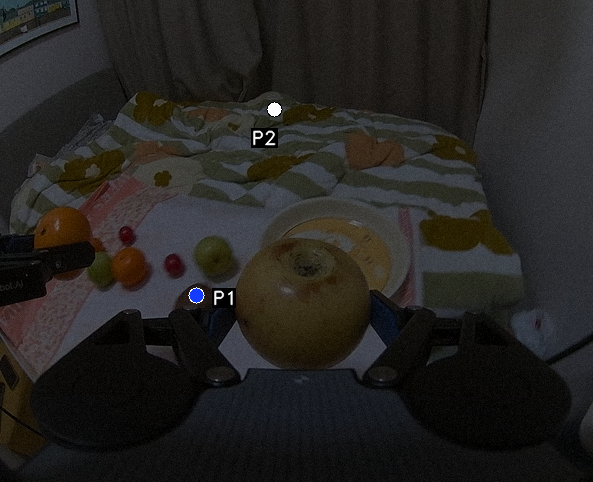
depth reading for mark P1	302 mm
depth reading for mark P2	1189 mm
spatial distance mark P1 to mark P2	1086 mm
